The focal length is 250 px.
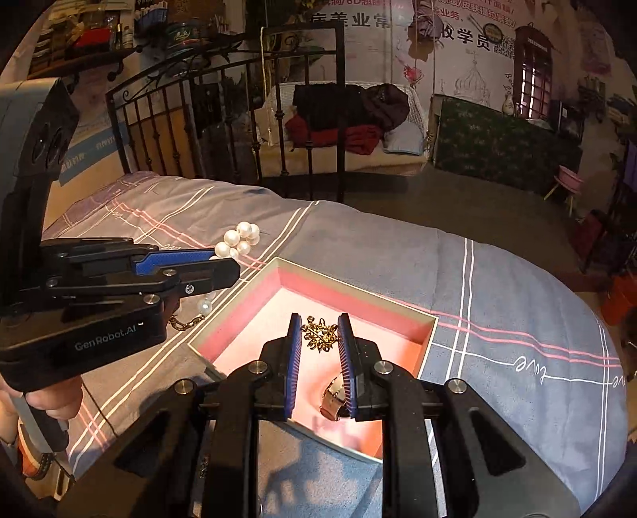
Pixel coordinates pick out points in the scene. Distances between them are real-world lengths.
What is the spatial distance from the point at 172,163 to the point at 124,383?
1144mm

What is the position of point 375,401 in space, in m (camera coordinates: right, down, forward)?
(0.019, 0.046, 0.067)

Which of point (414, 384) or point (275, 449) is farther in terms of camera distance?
point (275, 449)

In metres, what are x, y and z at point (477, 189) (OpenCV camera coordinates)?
(1.395, -0.586, 1.749)

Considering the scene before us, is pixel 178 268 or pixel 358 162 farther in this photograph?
pixel 358 162

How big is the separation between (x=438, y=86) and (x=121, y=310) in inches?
110.08

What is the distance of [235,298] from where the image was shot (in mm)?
246

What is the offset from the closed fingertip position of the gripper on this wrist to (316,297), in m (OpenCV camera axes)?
(-0.003, 0.012, 0.168)

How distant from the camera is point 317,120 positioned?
1372 mm

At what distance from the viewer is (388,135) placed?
1348 millimetres

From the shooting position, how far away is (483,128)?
1637mm

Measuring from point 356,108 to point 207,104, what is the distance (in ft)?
3.17

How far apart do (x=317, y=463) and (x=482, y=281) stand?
320 mm

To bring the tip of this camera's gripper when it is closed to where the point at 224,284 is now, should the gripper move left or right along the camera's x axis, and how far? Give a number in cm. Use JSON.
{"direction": "left", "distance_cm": 5.5}

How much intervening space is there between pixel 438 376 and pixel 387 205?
56.12 inches

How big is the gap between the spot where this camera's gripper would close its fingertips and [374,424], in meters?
0.14

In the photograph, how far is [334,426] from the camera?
18.5cm

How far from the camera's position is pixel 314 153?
1332mm

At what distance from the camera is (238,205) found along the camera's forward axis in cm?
52.1

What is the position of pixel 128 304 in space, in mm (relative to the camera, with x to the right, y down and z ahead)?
(-69, 17, 68)

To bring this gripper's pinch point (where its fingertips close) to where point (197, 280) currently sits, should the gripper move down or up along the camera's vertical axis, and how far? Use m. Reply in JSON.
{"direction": "up", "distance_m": 0.025}

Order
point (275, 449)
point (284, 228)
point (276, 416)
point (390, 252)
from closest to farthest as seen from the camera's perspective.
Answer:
point (276, 416)
point (275, 449)
point (390, 252)
point (284, 228)

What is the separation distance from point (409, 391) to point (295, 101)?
175.2cm

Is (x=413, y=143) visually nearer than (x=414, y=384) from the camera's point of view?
No

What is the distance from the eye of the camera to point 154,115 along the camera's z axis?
85.5 cm

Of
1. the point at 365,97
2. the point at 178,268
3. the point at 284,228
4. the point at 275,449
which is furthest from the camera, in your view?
the point at 365,97

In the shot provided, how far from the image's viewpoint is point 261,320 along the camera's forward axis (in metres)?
0.28
